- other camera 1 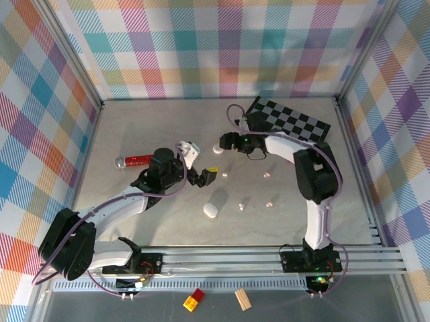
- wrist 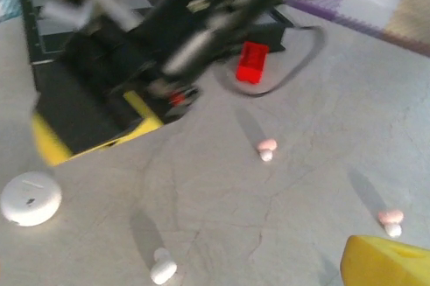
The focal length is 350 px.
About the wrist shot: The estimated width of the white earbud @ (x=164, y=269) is 17 millimetres.
